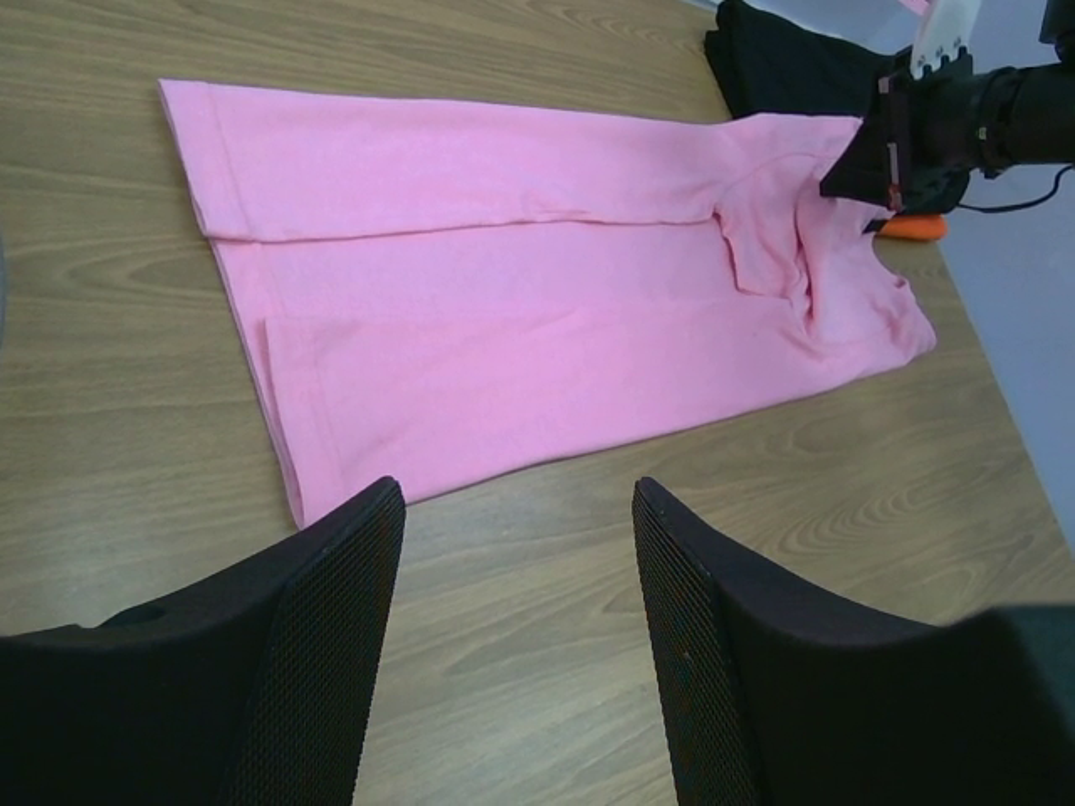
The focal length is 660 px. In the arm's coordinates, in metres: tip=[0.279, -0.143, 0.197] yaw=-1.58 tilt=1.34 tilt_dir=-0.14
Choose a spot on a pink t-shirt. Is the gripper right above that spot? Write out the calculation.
Pink t-shirt: pixel (479, 293)
Where the gripper would land: (329, 594)
Error right in the image ≈ 0.065 m
Error up in the image ≈ 0.183 m
Image right, in the arm's axes = (cos(yaw), sin(yaw)) = (cos(-1.58), sin(-1.58)) = (-0.009, -1.000)
Image up, in the arm's axes = (-sin(yaw), cos(yaw)) = (1.000, -0.009)
Move = error right × image right + error up × image up = 0.065 × (-0.009, -1.000) + 0.183 × (1.000, -0.009) = (0.182, -0.067) m
New position = tip + move = (0.279, -0.143) + (0.182, -0.067) = (0.461, -0.210) m
Distance to move = √(0.182² + (-0.067)²) = 0.194 m
Lined up (within 0.02 m)? 0.194 ≥ 0.02, so no
